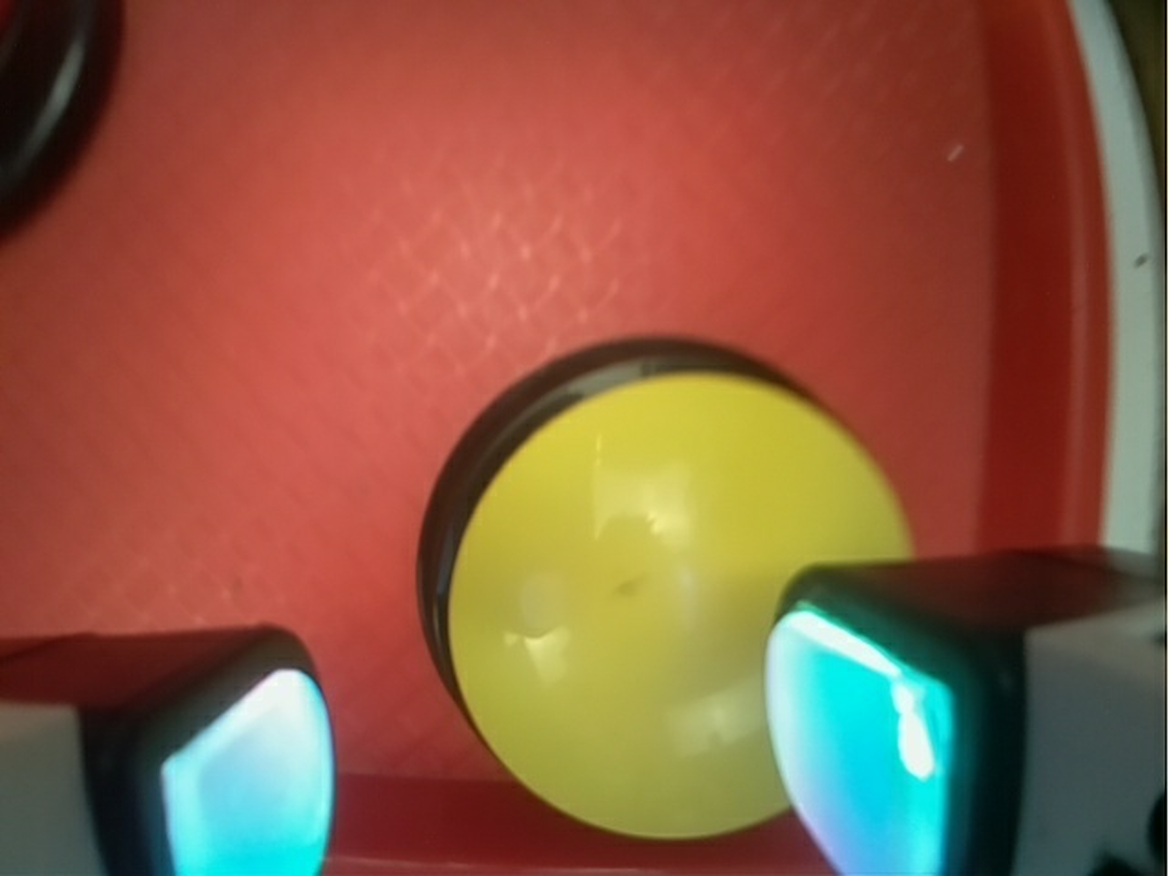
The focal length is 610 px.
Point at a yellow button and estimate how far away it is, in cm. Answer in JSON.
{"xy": [631, 548], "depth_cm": 8.5}
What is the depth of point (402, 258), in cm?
11.7
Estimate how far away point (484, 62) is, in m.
0.116
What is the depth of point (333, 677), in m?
0.121
